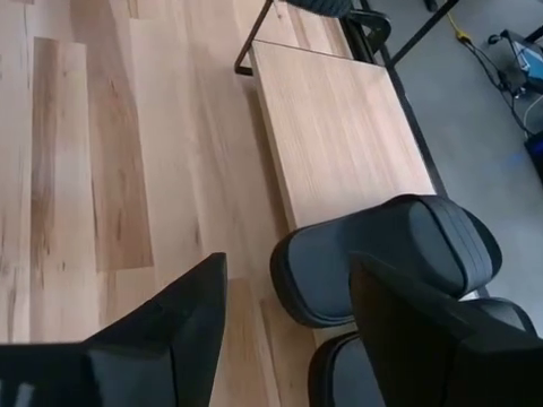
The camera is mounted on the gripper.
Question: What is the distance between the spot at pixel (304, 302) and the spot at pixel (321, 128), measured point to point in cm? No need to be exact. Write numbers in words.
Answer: twenty centimetres

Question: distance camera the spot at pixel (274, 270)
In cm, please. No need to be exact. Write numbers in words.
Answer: twenty-eight centimetres

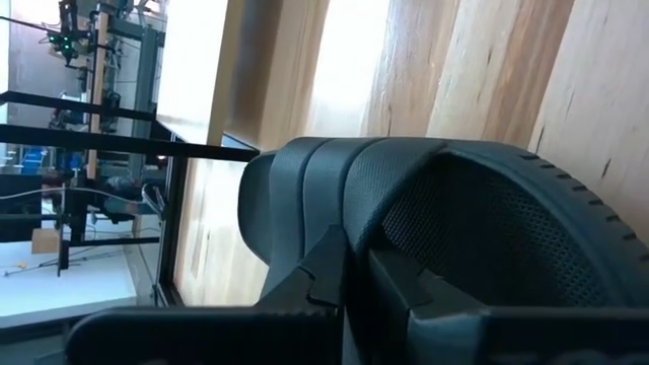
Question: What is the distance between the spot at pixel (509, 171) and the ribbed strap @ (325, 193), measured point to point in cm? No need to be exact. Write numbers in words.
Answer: six centimetres

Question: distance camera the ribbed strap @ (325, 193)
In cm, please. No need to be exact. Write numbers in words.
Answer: eleven centimetres

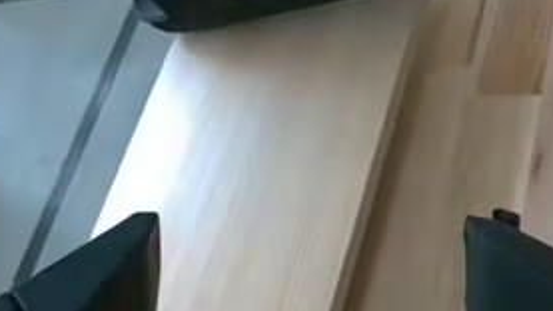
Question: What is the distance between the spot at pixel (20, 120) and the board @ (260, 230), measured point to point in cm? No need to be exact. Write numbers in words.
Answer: two hundred twenty-two centimetres

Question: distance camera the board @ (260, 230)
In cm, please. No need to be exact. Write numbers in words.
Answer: thirty-nine centimetres

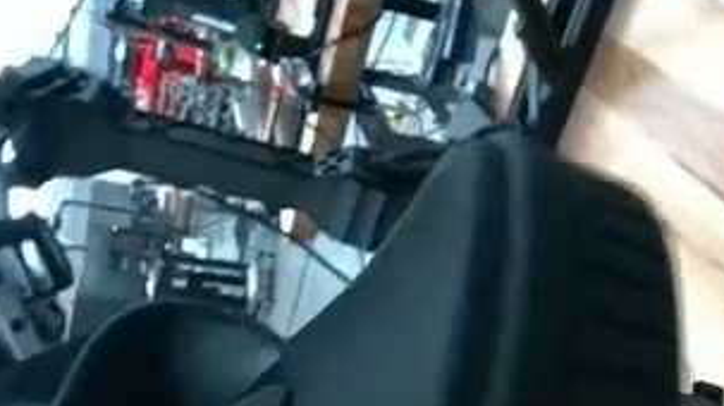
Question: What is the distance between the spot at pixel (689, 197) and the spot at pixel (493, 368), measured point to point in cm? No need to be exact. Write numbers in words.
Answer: forty-four centimetres

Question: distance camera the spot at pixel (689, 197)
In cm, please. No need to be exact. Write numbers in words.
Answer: forty-eight centimetres

